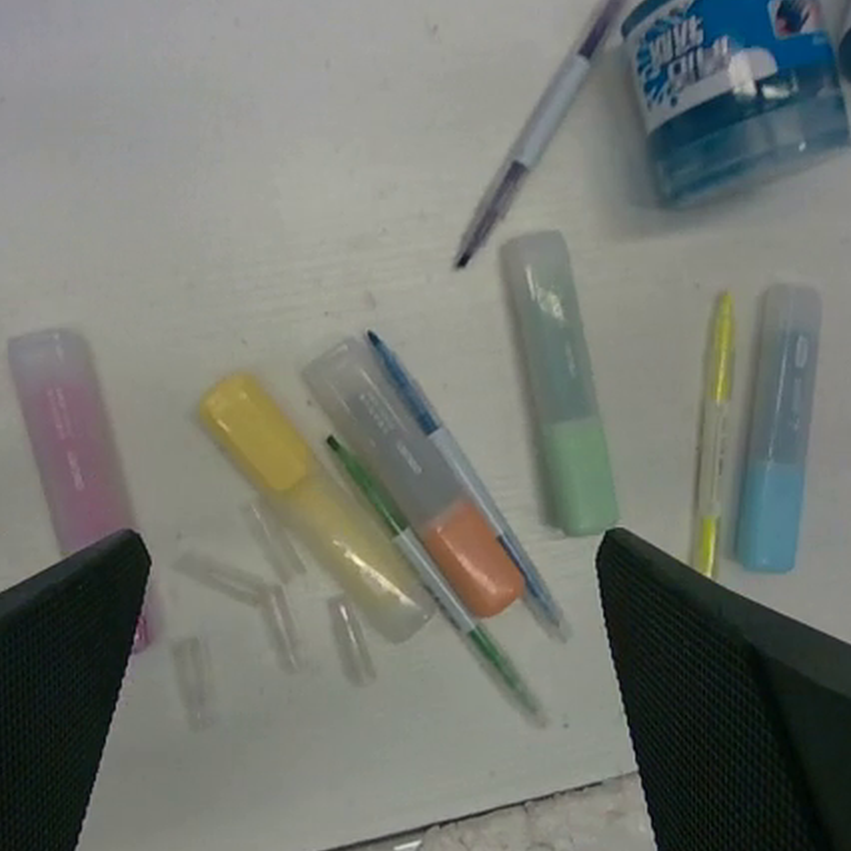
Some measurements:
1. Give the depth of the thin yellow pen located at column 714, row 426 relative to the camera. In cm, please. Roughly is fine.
roughly 32 centimeters
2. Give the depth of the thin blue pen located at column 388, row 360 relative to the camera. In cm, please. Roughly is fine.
roughly 29 centimeters
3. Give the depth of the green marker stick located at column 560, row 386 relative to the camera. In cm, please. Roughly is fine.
roughly 30 centimeters
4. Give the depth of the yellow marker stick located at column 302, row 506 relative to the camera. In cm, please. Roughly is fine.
roughly 28 centimeters
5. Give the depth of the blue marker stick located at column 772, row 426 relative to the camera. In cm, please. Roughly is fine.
roughly 31 centimeters
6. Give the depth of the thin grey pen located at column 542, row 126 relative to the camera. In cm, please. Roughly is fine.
roughly 30 centimeters
